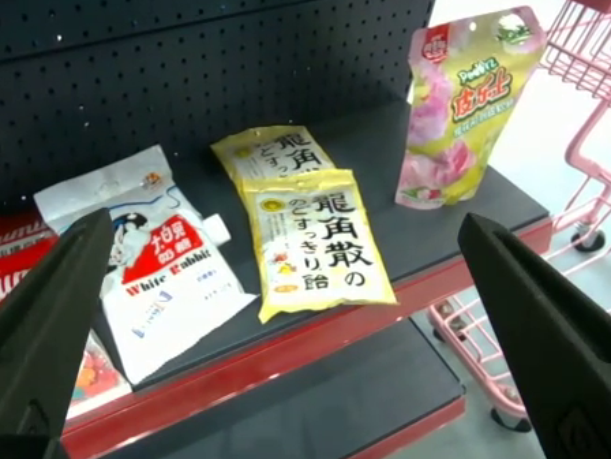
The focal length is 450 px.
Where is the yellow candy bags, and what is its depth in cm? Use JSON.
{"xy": [318, 246], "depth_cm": 45.2}
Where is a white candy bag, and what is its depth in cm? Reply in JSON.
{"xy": [161, 273], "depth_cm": 41.3}
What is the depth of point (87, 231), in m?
0.114
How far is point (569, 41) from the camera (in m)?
0.511
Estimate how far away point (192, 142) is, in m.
0.580
